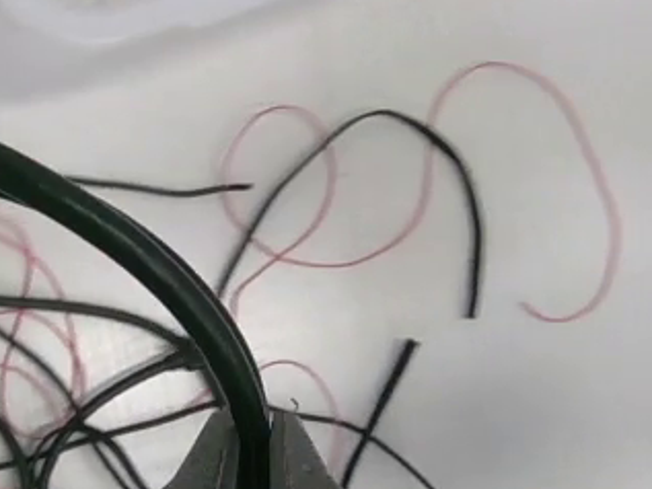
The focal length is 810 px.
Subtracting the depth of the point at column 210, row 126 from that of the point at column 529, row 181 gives nine centimetres.
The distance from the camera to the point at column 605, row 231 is fifty-two centimetres.
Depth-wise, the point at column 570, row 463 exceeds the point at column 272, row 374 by eight centimetres.
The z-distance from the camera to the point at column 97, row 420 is thirty-six centimetres.
